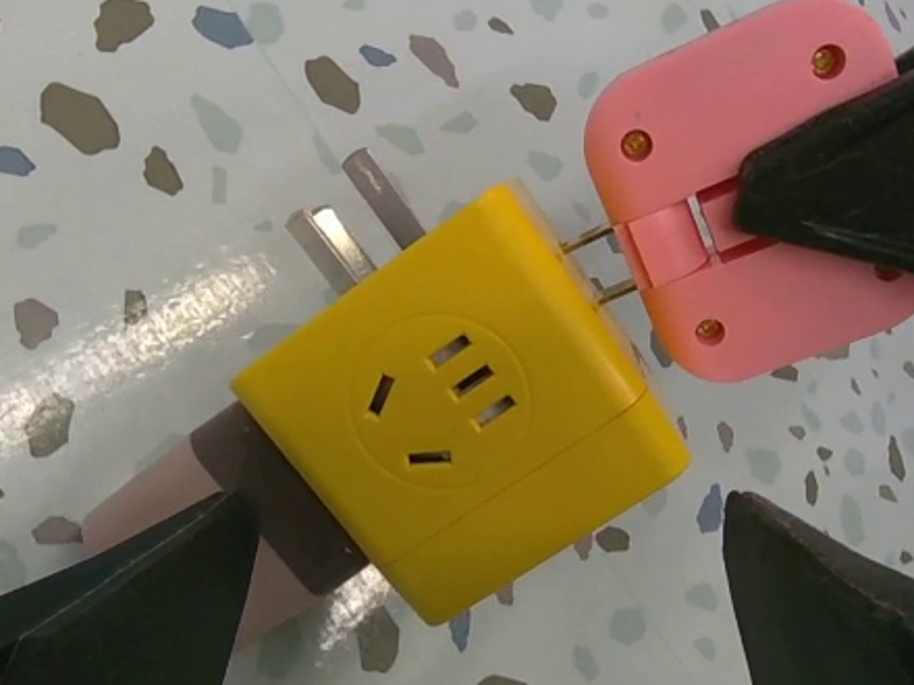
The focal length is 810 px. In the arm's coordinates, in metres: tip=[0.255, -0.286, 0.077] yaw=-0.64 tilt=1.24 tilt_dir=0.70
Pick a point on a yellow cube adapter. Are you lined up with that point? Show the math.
Yellow cube adapter: pixel (455, 424)
Where the gripper would land if it went straight down: (485, 509)
Error right in the picture: about -0.013 m
Error up in the picture: about 0.011 m
Picture right, in the arm's axes = (cos(yaw), sin(yaw)) = (cos(-0.64), sin(-0.64)) = (0.802, -0.597)
Picture up, in the arm's axes = (-sin(yaw), cos(yaw)) = (0.597, 0.802)
Move = error right * picture right + error up * picture up = -0.013 * (0.802, -0.597) + 0.011 * (0.597, 0.802) = (-0.004, 0.017) m
Target = tip + move = (0.255, -0.286) + (-0.004, 0.017) = (0.251, -0.269) m
Length of the move = sqrt((-0.004)^2 + 0.017^2) = 0.017 m
Lined up (within 0.02 m)? 0.017 < 0.02, so yes
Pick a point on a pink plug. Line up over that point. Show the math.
Pink plug: pixel (705, 125)
Where the gripper would land if it went straight down: (485, 509)
Error right in the picture: about 0.019 m
Error up in the picture: about 0.065 m
Picture right, in the arm's axes = (cos(yaw), sin(yaw)) = (cos(-0.64), sin(-0.64)) = (0.802, -0.597)
Picture up, in the arm's axes = (-sin(yaw), cos(yaw)) = (0.597, 0.802)
Move = error right * picture right + error up * picture up = 0.019 * (0.802, -0.597) + 0.065 * (0.597, 0.802) = (0.054, 0.041) m
Target = tip + move = (0.255, -0.286) + (0.054, 0.041) = (0.309, -0.245) m
Length of the move = sqrt(0.054^2 + 0.041^2) = 0.068 m
Lined up before the move (within 0.02 m)? 0.068 >= 0.02, so no
